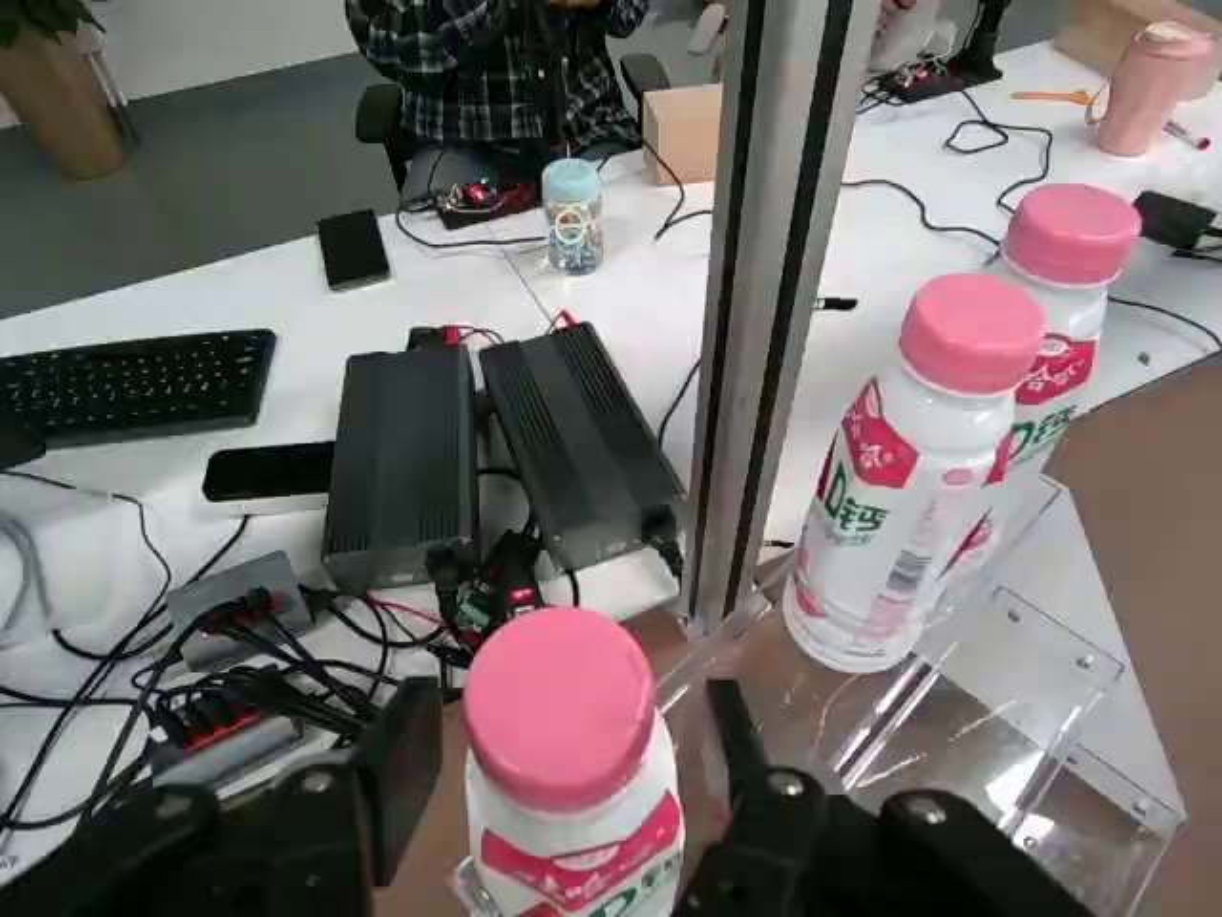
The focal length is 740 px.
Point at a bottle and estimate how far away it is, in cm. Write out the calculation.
Location: (913, 453)
Edges: (837, 435), (976, 502)
Size in the image = √((976 − 837)² + (502 − 435)²) = 154 px
Real size ≈ 5.3 cm
Distance from the camera = focal length × real size / size in the image = 740 × 5.3 / 154 = 25.5 cm
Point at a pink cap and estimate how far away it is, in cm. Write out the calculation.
Location: (562, 696)
Edges: (560, 608), (560, 810)
Size in the image = 810 − 608 = 202 px
Real size ≈ 4.0 cm
Distance from the camera = focal length × real size / size in the image = 740 × 4.0 / 202 = 14.7 cm
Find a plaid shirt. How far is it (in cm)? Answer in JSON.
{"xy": [468, 58], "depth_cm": 150.9}
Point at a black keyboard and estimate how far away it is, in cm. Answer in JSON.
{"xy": [193, 383], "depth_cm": 78.4}
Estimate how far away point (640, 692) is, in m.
0.151
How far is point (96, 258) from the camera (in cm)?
223.2
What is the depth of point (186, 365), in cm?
80.2
